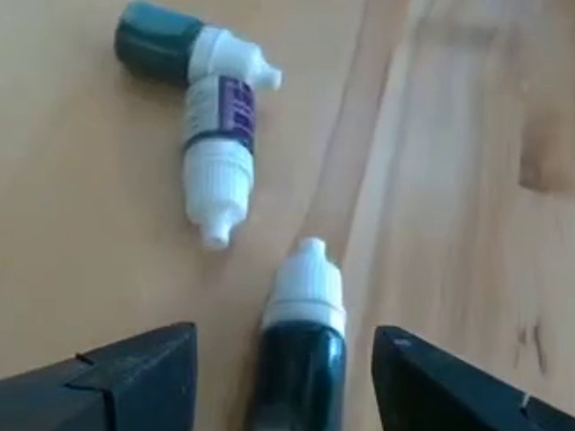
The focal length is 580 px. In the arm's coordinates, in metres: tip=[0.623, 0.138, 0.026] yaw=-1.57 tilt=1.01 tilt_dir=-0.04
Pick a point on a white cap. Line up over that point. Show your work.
White cap: pixel (306, 293)
Going straight down, the gripper lands at: (290, 356)
Error right in the picture ≈ 0.004 m
Error up in the picture ≈ 0.014 m
Picture right, in the arm's axes = (cos(yaw), sin(yaw)) = (cos(-1.57), sin(-1.57)) = (0.001, -1.000)
Picture up, in the arm's axes = (-sin(yaw), cos(yaw)) = (1.000, 0.001)
Move = error right * picture right + error up * picture up = 0.004 * (0.001, -1.000) + 0.014 * (1.000, 0.001) = (0.014, -0.004) m
Goal = tip + move = (0.623, 0.138) + (0.014, -0.004) = (0.637, 0.134) m
Distance to move = sqrt(0.014^2 + (-0.004)^2) = 0.015 m
Lined up before moving (within 0.02 m)? 0.015 < 0.02, so yes
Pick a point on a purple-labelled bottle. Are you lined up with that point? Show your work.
Purple-labelled bottle: pixel (226, 132)
Going straight down, the gripper lands at: (290, 356)
Error right in the picture ≈ -0.014 m
Error up in the picture ≈ 0.056 m
Picture right, in the arm's axes = (cos(yaw), sin(yaw)) = (cos(-1.57), sin(-1.57)) = (0.001, -1.000)
Picture up, in the arm's axes = (-sin(yaw), cos(yaw)) = (1.000, 0.001)
Move = error right * picture right + error up * picture up = -0.014 * (0.001, -1.000) + 0.056 * (1.000, 0.001) = (0.056, 0.014) m
Goal = tip + move = (0.623, 0.138) + (0.056, 0.014) = (0.679, 0.152) m
Distance to move = sqrt(0.056^2 + 0.014^2) = 0.058 m
Lined up (within 0.02 m)? 0.058 >= 0.02, so no
